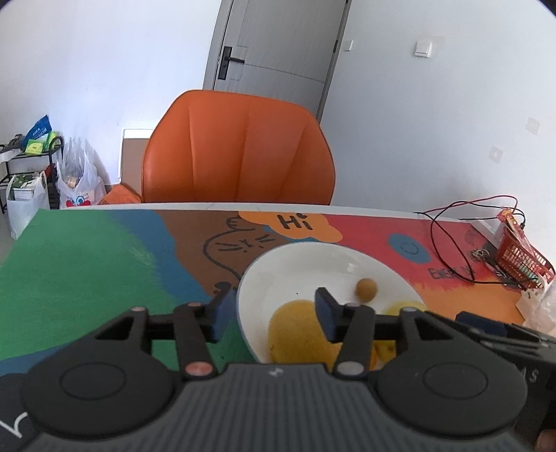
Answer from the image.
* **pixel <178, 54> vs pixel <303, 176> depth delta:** 0.61 meters
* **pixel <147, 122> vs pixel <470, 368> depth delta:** 1.41 meters
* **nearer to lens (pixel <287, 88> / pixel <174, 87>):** pixel <174, 87>
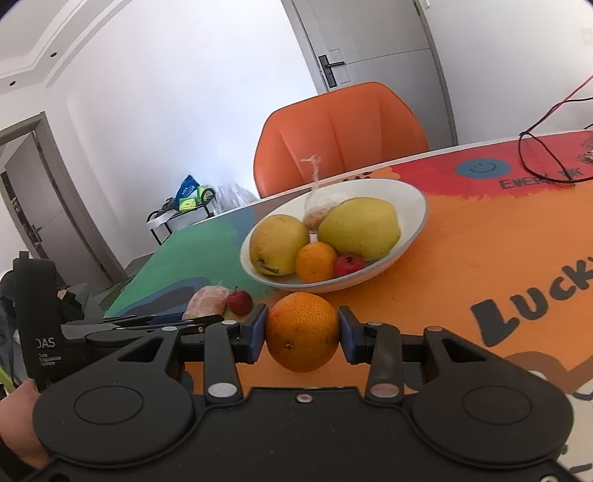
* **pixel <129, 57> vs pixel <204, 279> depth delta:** 1.14 meters
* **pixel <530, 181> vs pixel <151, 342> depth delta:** 0.20 meters
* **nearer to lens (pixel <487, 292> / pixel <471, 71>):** pixel <487, 292>
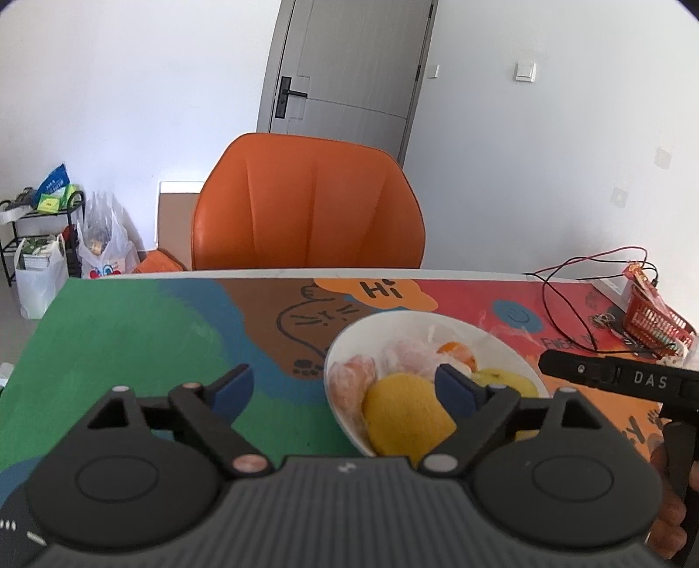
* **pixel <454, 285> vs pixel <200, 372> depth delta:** 0.25 meters
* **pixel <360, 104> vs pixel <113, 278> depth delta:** 1.27 meters
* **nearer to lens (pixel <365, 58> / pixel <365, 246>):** pixel <365, 246>
